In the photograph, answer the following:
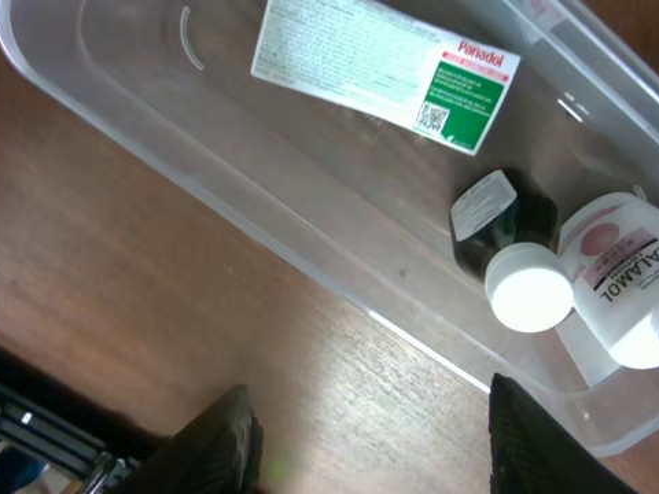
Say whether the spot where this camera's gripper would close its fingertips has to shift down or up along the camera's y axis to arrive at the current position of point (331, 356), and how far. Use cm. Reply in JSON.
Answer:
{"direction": "down", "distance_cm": 4.5}

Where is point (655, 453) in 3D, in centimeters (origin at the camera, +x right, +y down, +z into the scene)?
(25.0, 15.9, 32.6)

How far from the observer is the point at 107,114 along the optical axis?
0.609ft

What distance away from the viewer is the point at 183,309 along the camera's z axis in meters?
0.326

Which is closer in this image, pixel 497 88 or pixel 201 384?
pixel 497 88

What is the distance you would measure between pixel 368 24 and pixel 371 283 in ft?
0.514

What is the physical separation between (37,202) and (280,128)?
175 mm

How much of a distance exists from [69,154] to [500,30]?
0.267 metres

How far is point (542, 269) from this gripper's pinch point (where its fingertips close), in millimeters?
100

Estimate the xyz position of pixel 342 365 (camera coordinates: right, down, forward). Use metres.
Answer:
(0.010, 0.087, 0.328)

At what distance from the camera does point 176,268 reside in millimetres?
313

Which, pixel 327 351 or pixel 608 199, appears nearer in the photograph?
pixel 608 199

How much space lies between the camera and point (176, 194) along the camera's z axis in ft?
0.952

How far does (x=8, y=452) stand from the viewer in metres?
0.378

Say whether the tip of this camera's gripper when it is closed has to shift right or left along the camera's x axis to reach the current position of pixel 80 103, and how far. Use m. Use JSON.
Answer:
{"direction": "left", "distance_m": 0.101}

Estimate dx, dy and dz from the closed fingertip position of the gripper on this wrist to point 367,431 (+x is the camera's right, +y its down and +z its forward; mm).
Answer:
(26, 112, 257)

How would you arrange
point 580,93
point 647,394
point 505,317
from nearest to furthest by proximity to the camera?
point 505,317, point 647,394, point 580,93

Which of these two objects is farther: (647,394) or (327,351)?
(327,351)

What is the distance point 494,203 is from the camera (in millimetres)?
208

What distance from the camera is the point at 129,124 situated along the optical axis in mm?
194

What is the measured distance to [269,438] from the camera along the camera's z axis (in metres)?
0.366

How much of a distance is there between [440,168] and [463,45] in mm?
74

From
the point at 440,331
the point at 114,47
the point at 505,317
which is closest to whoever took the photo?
the point at 505,317

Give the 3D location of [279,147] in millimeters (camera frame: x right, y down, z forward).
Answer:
(-30, -60, 269)

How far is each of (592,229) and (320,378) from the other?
0.690 ft

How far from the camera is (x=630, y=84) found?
0.147 metres

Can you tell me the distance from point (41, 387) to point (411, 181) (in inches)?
13.27
